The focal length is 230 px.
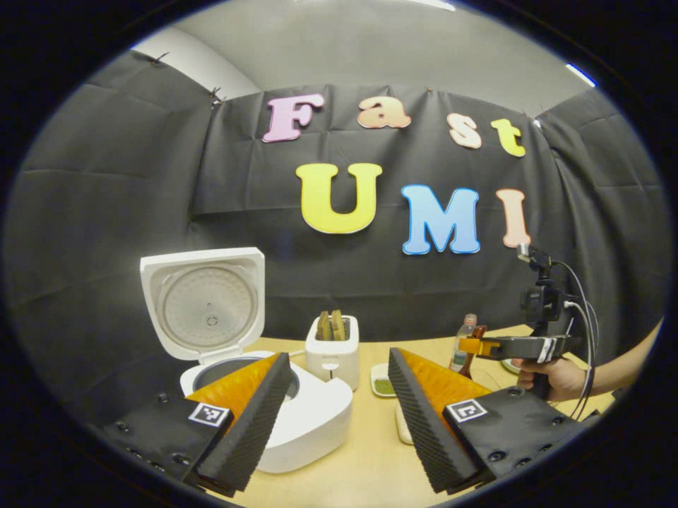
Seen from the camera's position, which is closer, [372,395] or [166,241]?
[372,395]

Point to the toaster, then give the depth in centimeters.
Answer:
(333,350), 49.2 centimeters

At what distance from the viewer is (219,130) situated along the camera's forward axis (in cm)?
88.4

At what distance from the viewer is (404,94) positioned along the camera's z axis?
838 millimetres

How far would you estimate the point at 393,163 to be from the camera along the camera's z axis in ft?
2.863

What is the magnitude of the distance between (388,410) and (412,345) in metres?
0.399

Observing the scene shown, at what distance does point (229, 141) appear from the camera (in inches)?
35.08

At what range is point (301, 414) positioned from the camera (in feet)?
0.784

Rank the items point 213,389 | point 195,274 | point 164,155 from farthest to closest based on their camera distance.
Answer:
point 164,155 → point 195,274 → point 213,389

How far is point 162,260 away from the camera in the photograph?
0.289 m

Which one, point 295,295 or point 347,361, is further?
point 295,295

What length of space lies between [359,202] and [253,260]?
1.869 ft

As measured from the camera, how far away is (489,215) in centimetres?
83.0

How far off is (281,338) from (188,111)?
136.4 centimetres

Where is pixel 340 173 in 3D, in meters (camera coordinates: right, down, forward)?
(0.006, -0.382, 0.892)

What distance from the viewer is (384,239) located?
883 millimetres

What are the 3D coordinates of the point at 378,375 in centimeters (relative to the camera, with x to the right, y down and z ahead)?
(12.0, 41.6, 58.0)

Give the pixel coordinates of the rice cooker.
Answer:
(305,416)

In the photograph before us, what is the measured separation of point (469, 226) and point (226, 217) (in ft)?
3.453
